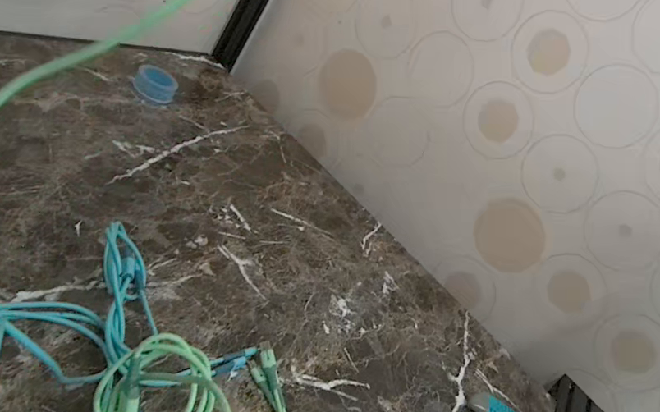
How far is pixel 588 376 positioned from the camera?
75.3 centimetres

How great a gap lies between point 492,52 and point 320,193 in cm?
30.5

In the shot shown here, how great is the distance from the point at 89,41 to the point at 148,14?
10.5cm

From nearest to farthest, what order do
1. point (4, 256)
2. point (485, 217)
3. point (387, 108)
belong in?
1. point (4, 256)
2. point (485, 217)
3. point (387, 108)

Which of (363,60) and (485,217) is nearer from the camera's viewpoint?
(485,217)

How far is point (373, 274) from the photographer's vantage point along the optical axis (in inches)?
26.95

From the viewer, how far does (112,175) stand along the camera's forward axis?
56.3 centimetres

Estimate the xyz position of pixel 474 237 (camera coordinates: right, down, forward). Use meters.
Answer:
(0.220, 0.044, 0.805)

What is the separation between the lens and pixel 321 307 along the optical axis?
1.909ft

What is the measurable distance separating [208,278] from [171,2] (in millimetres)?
457

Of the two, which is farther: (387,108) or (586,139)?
(387,108)

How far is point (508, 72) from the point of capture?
2.436ft

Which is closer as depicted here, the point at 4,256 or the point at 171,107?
the point at 4,256

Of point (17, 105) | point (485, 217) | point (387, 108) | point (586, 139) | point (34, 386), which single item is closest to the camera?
point (34, 386)

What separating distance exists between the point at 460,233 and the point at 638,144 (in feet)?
0.904

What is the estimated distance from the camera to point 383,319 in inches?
24.62

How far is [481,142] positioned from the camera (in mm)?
779

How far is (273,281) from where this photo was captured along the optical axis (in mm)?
574

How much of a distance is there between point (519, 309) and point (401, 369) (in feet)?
0.958

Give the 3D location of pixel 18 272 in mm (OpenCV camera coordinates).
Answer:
(-217, 43, 429)

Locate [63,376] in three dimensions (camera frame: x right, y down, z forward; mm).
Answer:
(-168, 102, 390)

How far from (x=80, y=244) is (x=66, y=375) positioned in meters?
0.119

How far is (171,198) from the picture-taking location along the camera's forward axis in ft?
1.922
